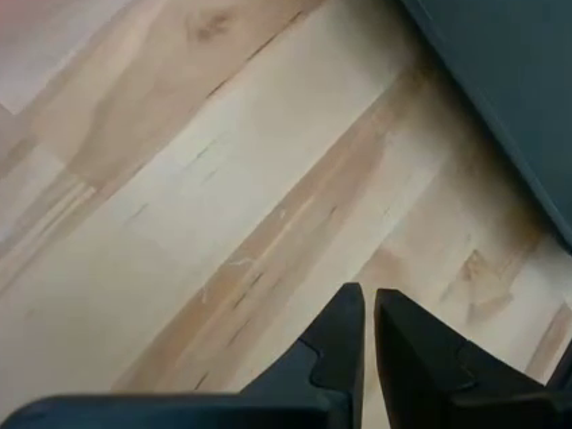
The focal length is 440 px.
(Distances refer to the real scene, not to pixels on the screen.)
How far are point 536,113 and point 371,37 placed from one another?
107mm

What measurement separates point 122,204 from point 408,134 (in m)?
0.12

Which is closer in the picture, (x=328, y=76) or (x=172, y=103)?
(x=172, y=103)

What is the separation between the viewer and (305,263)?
0.585ft

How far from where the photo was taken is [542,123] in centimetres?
22.7

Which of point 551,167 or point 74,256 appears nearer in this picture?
point 74,256

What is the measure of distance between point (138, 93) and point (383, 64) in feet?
0.34

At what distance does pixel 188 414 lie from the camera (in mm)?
36

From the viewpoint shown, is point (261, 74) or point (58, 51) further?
point (261, 74)

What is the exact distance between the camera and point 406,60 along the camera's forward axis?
0.20 meters

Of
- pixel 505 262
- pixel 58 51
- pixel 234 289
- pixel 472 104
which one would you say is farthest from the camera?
pixel 505 262

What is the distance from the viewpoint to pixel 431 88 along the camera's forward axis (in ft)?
0.66

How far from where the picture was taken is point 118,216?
0.15 meters

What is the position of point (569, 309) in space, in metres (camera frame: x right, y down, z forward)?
(0.169, 0.057, 0.242)

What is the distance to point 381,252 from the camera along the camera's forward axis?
192mm

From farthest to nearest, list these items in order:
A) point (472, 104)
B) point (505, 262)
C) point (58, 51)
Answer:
1. point (505, 262)
2. point (472, 104)
3. point (58, 51)

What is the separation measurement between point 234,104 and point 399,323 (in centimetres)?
11.3

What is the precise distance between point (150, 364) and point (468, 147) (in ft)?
0.56

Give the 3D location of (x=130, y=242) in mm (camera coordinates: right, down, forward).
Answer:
(-53, 10, 154)

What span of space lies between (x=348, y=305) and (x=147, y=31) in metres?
0.12

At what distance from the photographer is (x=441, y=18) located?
7.84 inches

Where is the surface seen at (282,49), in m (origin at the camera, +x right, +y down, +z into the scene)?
(-0.001, -0.065, 0.173)

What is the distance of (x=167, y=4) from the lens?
0.517 ft
